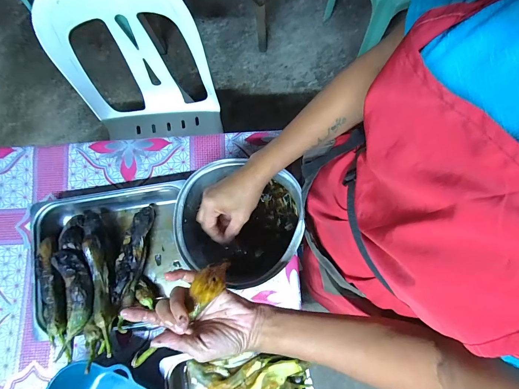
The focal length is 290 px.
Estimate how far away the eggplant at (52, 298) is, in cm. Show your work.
Edges: (45, 237), (61, 345)
Physical size ≈ 20.2 cm
Size in pixels = √((61 - 45)² + (345 - 237)²) = 109 px
Depth = focal length × physical size / size in pixels = 290 × 20.2 / 109 = 53.7 cm
